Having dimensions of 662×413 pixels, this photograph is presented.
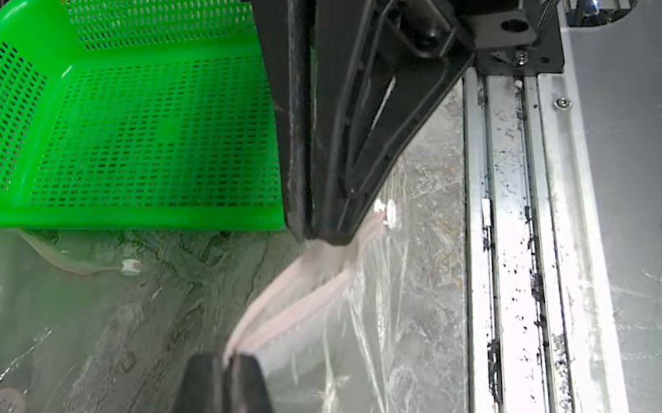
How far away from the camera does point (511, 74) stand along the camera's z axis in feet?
1.64

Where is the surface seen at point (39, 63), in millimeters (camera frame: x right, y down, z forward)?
(-325, -146, 523)

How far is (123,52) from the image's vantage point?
1.808 ft

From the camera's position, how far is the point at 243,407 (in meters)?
0.09

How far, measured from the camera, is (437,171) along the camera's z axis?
46.9cm

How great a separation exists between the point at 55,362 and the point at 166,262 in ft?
0.38

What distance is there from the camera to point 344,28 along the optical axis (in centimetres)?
14.0

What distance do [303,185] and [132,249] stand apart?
1.174 ft

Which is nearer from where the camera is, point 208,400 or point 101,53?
point 208,400

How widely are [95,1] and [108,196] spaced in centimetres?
19.8

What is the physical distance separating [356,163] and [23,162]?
0.48 meters

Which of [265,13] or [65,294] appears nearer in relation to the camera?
[265,13]

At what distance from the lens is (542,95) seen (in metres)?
0.49

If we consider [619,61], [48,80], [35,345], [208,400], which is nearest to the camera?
[208,400]

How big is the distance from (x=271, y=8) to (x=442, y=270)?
12.35 inches

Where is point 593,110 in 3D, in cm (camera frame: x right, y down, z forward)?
(21.2, -8.0, 47.7)

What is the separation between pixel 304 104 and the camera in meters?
0.15

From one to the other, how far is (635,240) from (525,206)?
70mm

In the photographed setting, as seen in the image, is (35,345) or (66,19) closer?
(35,345)

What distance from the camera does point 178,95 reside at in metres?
0.53

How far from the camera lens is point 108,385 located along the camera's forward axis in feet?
1.38

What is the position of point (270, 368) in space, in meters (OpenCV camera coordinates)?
(-0.046, 0.102, 0.392)

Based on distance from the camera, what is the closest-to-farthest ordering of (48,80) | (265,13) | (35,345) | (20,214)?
1. (265,13)
2. (20,214)
3. (35,345)
4. (48,80)
